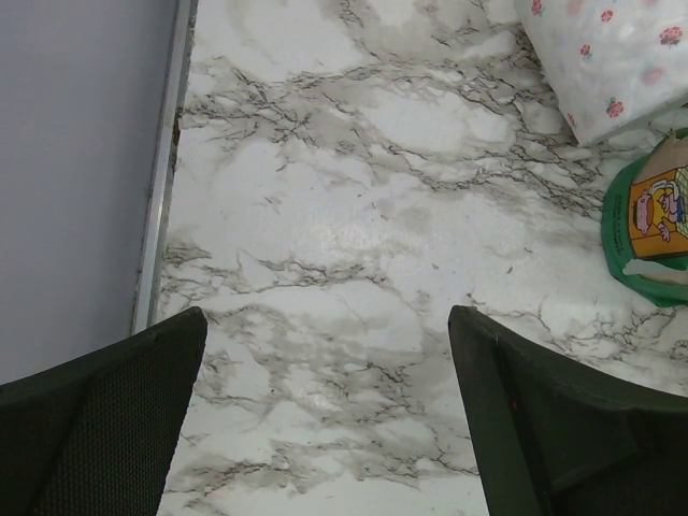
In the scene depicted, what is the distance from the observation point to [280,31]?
34.2 centimetres

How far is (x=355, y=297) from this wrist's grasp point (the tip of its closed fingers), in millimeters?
177

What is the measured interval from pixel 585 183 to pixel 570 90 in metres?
0.077

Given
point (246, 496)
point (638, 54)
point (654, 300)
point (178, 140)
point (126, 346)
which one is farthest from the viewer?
point (178, 140)

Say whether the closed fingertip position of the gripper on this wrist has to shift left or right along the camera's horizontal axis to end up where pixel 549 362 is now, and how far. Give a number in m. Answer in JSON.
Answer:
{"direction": "right", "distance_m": 0.052}

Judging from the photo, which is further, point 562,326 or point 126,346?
point 562,326

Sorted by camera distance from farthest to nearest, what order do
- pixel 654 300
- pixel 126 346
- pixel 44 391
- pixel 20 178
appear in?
pixel 654 300, pixel 20 178, pixel 126 346, pixel 44 391

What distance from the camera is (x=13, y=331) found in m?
0.258

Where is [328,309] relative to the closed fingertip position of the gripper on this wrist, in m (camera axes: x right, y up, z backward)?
(-0.008, -0.017, -0.178)

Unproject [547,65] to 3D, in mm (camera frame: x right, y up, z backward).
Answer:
(134, 133, -279)

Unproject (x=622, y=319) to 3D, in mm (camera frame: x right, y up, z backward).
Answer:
(201, -41, -305)

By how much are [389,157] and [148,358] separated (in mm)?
261

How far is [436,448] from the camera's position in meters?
0.314

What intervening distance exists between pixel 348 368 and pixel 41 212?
0.767ft

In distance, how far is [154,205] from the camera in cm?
36.1

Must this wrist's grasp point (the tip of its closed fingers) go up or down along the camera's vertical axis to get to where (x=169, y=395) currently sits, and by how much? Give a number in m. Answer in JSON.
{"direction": "down", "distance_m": 0.018}

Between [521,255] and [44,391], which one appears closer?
[44,391]

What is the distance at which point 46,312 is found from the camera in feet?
0.925

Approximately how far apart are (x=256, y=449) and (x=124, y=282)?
18.0 cm

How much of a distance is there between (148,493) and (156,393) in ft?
0.080

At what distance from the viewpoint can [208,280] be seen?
0.338 meters

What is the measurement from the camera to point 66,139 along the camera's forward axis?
0.278 meters

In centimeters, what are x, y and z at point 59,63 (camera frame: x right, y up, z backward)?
(-18.4, 12.7, -26.5)

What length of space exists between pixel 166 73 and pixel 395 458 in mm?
380

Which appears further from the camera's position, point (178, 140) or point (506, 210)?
point (178, 140)

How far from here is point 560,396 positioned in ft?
0.247

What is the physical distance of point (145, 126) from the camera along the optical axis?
0.361 metres
